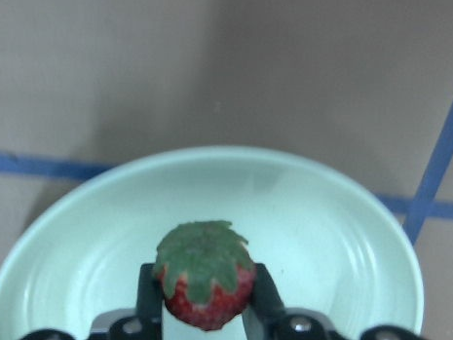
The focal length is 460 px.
**Question:** How far must the arm move sideways so the gripper is aligned with the plate seen at column 337, row 255? Use a full sentence.
**Answer:** The lateral move that lines the hand up with the plate seen at column 337, row 255 is 65 millimetres right.

**Question:** Along the approach axis only, how far from the fingertips to the plate seen at column 337, row 255? Use a full sentence.
**Answer:** The remaining forward travel before the fingers are even with the plate seen at column 337, row 255 is 56 millimetres.

